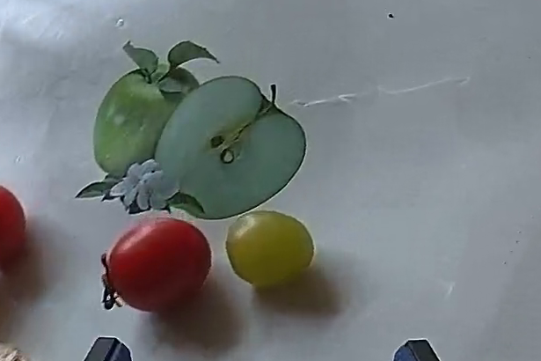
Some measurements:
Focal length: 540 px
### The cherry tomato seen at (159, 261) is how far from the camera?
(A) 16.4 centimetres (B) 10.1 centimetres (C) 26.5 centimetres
A

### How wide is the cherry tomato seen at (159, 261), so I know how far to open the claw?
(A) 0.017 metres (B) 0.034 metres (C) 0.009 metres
B

